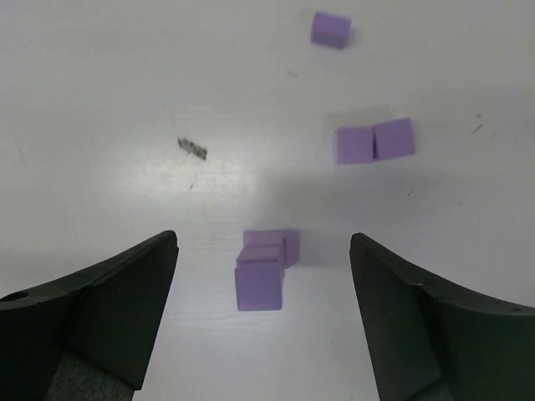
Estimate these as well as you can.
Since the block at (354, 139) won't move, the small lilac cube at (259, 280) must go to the right in the image to meet it.
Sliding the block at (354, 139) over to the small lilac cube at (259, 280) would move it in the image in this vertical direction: down.
